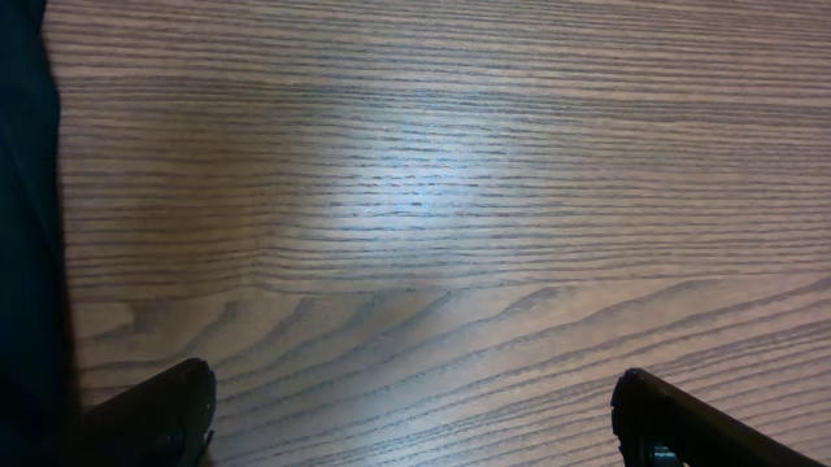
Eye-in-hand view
left or right from the jaws to the large black garment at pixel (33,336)	Left.
